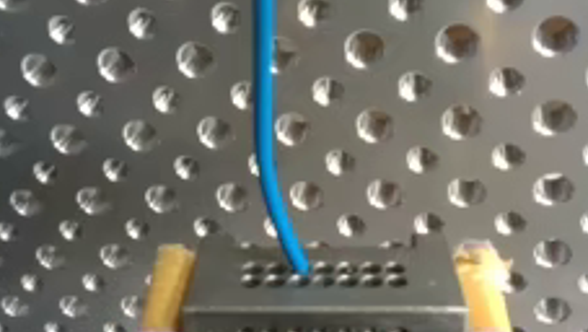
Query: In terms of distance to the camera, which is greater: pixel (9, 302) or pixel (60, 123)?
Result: pixel (9, 302)
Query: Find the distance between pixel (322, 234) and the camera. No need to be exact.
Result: 0.20 metres
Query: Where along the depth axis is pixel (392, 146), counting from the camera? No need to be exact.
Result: 0.18 metres
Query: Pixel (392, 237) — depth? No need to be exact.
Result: 0.20 metres
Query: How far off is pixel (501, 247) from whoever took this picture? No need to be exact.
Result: 0.20 metres
